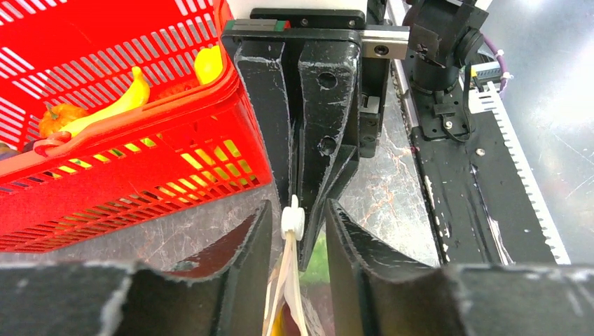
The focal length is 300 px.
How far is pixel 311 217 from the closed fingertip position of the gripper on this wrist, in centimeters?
1.3

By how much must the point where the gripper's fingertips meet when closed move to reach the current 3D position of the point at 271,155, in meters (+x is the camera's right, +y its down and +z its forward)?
(-0.013, -0.025, 0.001)

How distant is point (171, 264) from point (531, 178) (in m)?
0.486

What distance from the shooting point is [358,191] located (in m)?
0.414

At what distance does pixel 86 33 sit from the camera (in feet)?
1.470

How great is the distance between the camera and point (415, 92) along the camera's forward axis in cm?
44.9

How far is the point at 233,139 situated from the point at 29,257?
1.419 ft

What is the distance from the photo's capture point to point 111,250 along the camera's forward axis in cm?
44.6

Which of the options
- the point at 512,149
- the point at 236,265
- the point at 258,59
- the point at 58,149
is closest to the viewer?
the point at 236,265

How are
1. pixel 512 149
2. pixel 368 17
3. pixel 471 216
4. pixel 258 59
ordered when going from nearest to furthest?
pixel 258 59 → pixel 368 17 → pixel 471 216 → pixel 512 149

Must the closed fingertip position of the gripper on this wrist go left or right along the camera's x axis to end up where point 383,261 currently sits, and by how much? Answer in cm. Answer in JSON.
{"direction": "right", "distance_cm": 2.3}

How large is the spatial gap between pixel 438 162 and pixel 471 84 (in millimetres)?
143

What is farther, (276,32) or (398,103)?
(398,103)

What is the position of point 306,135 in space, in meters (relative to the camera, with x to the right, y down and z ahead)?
(0.002, -0.015, 0.140)

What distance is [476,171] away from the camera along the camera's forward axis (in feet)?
1.281

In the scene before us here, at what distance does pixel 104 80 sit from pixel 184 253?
0.336 metres

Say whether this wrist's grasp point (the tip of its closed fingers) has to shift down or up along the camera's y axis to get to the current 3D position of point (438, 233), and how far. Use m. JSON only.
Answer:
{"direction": "down", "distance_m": 0.061}

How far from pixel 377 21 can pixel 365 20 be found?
5.6cm

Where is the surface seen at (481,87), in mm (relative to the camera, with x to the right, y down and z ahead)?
(266, -121, 445)

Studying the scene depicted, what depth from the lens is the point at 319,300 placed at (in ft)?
1.181

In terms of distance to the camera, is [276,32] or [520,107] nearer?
[276,32]

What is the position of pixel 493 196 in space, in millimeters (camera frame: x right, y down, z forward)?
(239, 34, 374)

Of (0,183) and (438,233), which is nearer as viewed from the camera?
(0,183)

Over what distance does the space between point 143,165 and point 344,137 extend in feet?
0.712

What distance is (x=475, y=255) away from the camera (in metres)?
0.353

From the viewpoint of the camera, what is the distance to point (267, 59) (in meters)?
0.119

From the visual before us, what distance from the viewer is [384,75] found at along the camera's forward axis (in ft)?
0.506
